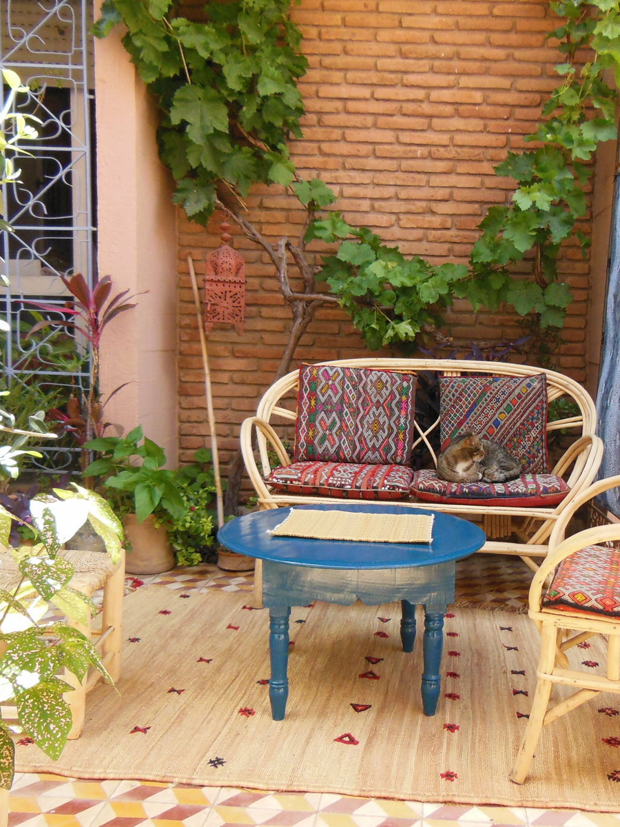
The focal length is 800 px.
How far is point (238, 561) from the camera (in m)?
3.224
